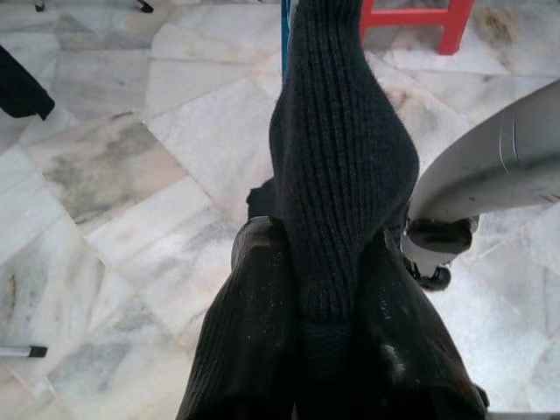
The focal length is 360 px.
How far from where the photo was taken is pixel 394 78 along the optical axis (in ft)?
3.374

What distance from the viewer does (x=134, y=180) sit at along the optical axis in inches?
38.18

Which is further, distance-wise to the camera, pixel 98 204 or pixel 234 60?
pixel 234 60

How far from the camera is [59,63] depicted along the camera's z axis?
1148 mm

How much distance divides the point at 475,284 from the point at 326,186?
2.886 feet

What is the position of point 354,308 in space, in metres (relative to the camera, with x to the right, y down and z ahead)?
(0.012, 0.017, 0.061)

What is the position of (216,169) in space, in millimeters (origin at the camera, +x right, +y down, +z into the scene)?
(-185, -107, 961)

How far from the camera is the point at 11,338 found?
2.777 feet

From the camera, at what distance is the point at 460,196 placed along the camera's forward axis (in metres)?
0.376

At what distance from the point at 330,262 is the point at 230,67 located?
1.135 metres

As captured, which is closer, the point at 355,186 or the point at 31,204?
the point at 355,186

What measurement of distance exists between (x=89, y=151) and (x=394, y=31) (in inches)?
39.27

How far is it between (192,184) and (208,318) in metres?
0.927

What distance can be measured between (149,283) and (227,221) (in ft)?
0.800

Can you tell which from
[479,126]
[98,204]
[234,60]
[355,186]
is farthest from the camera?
[234,60]

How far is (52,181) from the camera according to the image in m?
0.991

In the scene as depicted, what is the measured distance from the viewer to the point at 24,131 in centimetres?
106.0

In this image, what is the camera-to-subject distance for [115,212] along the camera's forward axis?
940 millimetres

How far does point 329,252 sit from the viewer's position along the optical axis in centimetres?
6.1

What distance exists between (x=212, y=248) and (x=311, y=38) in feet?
2.800

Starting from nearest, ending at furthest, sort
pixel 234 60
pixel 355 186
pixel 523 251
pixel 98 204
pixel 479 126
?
pixel 355 186
pixel 479 126
pixel 523 251
pixel 98 204
pixel 234 60

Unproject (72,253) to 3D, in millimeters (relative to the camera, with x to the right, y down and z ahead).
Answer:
(-555, 118, 910)

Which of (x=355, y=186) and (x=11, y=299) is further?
(x=11, y=299)
